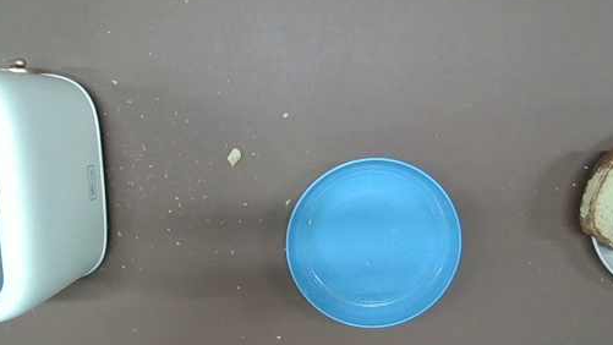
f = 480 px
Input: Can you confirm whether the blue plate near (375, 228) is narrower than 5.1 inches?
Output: No
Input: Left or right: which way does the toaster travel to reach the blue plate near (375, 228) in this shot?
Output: Right
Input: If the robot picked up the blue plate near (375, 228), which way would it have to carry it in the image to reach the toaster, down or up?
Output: Up
